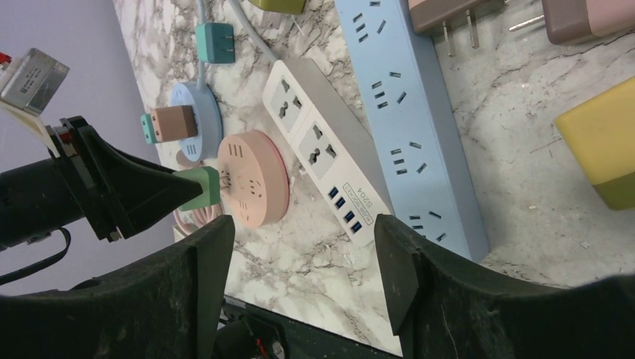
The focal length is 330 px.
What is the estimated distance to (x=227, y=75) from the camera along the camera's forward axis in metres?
0.386

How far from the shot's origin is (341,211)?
245 mm

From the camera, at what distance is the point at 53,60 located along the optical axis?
0.226 meters

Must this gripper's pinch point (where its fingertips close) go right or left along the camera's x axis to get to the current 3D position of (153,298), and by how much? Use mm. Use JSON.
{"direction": "left", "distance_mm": 31}

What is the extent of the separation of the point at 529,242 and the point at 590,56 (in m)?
0.097

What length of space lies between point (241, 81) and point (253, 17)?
7.2cm

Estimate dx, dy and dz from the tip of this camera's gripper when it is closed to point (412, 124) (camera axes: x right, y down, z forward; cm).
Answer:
(5.9, -5.1, 3.6)

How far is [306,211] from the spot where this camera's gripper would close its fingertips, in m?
0.183

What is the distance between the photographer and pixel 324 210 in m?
0.308

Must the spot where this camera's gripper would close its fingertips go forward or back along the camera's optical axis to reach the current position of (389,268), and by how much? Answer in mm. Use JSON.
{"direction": "back", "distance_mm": 26}

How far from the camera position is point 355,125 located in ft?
0.803

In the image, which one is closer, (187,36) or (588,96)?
(588,96)

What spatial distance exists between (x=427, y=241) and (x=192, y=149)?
0.406 metres

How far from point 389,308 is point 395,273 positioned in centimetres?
1.9

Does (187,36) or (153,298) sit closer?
(153,298)

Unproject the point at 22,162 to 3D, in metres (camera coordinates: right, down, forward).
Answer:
(-0.544, -0.035, 0.587)

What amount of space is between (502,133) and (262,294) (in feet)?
1.267

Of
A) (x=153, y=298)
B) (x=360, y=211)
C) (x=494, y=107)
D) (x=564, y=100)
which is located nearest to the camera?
(x=153, y=298)

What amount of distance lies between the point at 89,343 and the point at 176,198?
11.32 inches

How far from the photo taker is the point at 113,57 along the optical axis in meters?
0.698

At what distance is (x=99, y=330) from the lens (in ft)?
0.181

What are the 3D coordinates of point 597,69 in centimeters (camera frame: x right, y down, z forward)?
(12.2, -4.9, 14.1)

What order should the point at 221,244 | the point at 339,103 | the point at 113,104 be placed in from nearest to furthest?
the point at 221,244 → the point at 339,103 → the point at 113,104

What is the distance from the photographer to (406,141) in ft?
0.625

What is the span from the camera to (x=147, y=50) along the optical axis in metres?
0.582

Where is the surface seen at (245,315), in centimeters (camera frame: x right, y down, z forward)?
(-11.6, 21.0, 50.9)

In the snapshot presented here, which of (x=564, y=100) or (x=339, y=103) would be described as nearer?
(x=564, y=100)
